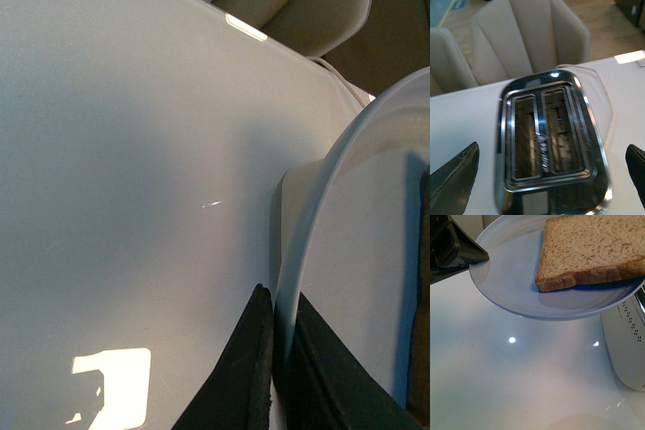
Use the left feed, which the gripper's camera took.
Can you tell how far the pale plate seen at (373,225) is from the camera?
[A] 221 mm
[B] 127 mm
[B]
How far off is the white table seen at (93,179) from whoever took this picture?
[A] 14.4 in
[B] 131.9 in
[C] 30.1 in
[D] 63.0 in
[A]
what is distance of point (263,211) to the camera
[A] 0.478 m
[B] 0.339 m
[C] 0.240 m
[A]
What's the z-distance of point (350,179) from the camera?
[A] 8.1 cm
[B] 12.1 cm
[B]
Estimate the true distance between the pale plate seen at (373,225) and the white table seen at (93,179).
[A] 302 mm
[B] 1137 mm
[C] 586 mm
[A]
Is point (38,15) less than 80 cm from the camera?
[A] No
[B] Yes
[B]
